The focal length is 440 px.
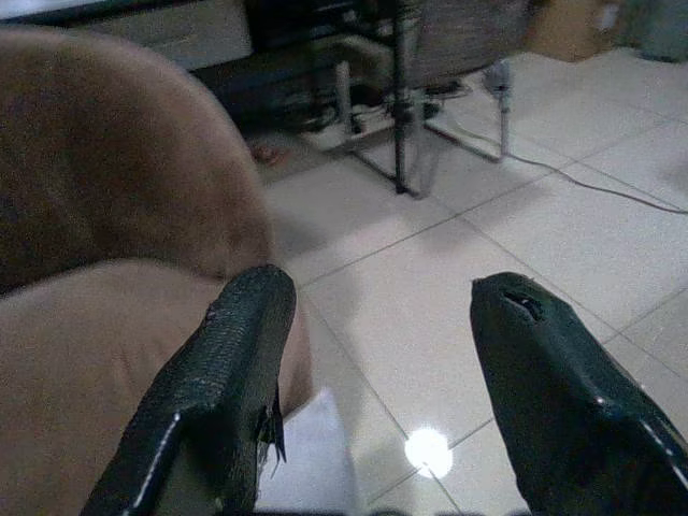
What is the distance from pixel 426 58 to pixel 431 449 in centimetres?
94.2

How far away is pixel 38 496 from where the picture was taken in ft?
1.475

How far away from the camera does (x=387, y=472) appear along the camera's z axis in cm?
82.0

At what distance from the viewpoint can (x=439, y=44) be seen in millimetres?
1123

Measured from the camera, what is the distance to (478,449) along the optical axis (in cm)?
83.4

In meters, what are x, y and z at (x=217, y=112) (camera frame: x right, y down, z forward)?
(-0.187, -0.209, 0.627)

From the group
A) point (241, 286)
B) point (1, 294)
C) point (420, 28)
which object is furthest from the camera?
point (420, 28)

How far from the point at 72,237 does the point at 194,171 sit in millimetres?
286

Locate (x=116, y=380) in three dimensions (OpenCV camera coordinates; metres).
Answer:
(-0.287, 0.151, 0.541)

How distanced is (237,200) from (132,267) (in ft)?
0.900

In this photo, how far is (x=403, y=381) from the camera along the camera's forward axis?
3.132ft

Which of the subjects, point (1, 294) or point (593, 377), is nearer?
point (593, 377)

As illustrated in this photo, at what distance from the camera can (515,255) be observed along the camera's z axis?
1211 millimetres

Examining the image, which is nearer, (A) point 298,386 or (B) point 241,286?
(B) point 241,286

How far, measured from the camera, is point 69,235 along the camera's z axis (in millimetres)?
718

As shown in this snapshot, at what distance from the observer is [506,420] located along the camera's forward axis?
8.3cm

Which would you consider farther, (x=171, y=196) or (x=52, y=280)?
(x=52, y=280)

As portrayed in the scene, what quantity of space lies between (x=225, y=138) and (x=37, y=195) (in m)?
0.322

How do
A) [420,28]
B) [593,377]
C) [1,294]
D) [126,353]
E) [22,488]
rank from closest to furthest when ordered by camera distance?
[593,377]
[22,488]
[126,353]
[1,294]
[420,28]

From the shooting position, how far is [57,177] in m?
0.669

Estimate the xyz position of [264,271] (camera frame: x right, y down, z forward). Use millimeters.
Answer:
(-18, 3, 93)

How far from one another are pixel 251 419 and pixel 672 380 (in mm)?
1101

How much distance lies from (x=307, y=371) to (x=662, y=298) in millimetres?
921
